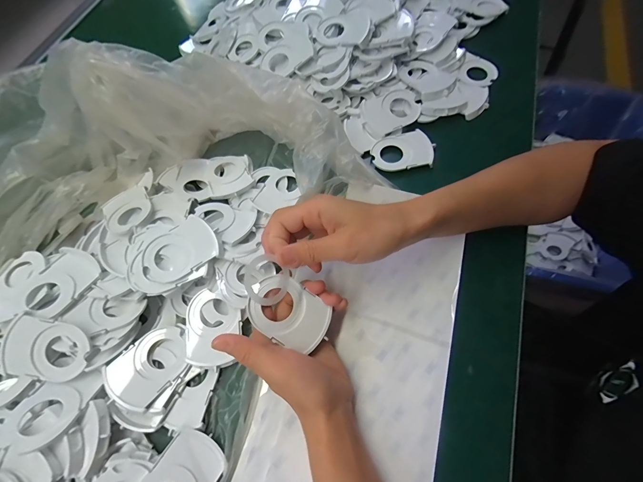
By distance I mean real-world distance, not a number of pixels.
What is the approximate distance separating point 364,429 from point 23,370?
0.319 m

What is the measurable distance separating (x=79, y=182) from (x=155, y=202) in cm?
8.1

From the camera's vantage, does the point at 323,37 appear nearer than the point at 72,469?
No

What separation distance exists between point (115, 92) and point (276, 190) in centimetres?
18.6

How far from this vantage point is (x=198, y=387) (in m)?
0.301

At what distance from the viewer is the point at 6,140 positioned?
0.346 m

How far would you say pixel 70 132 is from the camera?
13.70 inches

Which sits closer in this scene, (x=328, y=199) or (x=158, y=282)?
(x=328, y=199)

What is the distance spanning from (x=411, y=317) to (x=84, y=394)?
31.8cm

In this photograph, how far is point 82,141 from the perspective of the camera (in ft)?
1.170

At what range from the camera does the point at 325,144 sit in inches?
13.27

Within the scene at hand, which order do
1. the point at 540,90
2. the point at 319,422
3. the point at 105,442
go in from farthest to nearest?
the point at 540,90 → the point at 105,442 → the point at 319,422

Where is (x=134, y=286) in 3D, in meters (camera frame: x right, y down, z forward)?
(-0.190, 0.046, 0.300)

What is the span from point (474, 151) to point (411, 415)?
0.313 meters

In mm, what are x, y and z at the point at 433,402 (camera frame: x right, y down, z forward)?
(101, 147, 268)

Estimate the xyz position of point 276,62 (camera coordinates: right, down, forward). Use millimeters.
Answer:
(-67, -265, 439)

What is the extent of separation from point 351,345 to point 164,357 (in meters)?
0.194

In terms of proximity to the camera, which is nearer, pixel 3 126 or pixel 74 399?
pixel 74 399

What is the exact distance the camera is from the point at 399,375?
0.282 m

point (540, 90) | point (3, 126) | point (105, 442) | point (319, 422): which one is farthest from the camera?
point (540, 90)

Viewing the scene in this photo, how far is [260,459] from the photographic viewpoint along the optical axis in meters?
0.267

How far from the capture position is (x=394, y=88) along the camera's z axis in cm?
40.8

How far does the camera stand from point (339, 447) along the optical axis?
0.226 m
